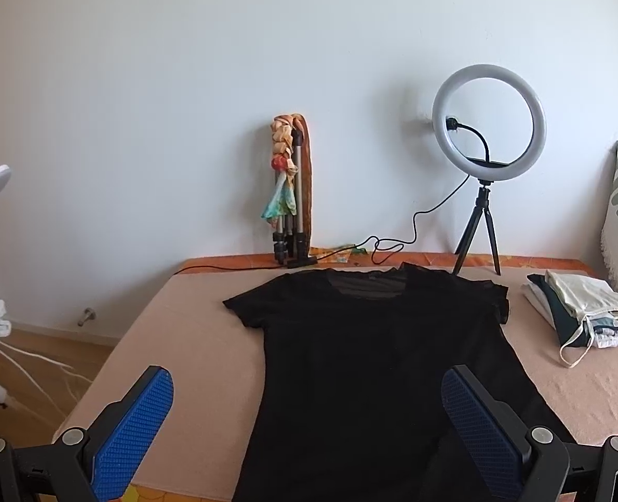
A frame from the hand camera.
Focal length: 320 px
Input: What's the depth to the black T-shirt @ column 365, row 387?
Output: About 38.2 centimeters.
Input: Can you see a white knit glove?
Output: nope
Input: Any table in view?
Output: yep
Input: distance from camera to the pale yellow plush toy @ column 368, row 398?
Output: I don't see the pale yellow plush toy anywhere in the frame.
